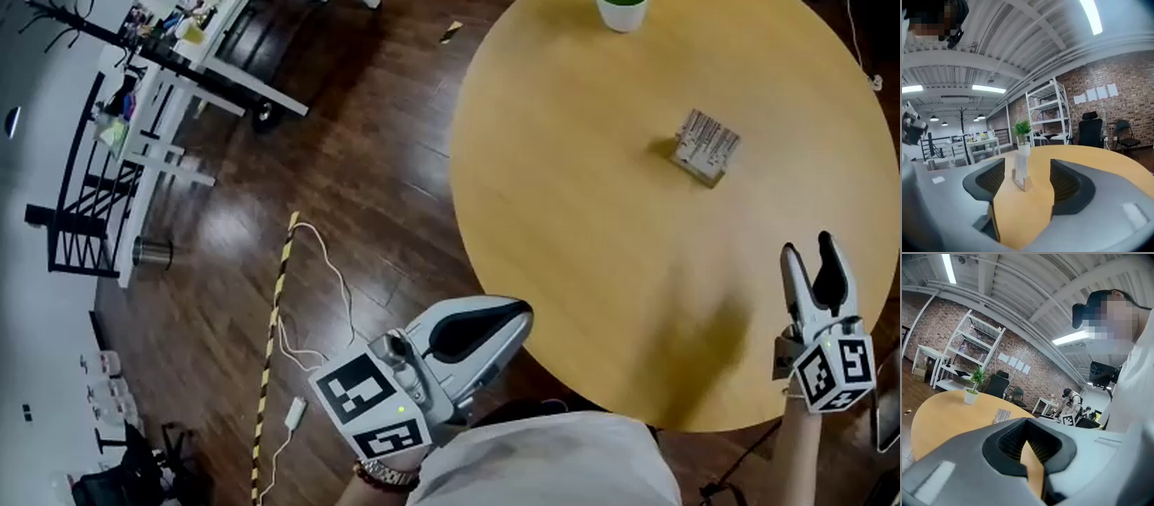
How far is the spot at pixel 976,394 from where the picture was taken? In meters, please. Answer in a sentence.
It's about 0.504 meters away.
How far is the spot at pixel 957,410 from where the picture was taken? In meters, please. Answer in a sentence.
It's about 0.359 meters away.
How far is the card stand at 1001,414 from where the picture was taken? In meters, please. Answer in a sentence.
It's about 0.443 meters away.
How far is the spot at pixel 1079,350 from where the picture was taken? In meters, please. Answer in a sentence.
It's about 2.196 meters away.
How far is the spot at pixel 973,398 from where the picture was taken? In meters, please. Answer in a sentence.
It's about 0.492 meters away.
How far is the spot at pixel 1003,356 from where the picture was taken? In meters, please. Answer in a sentence.
It's about 2.297 meters away.
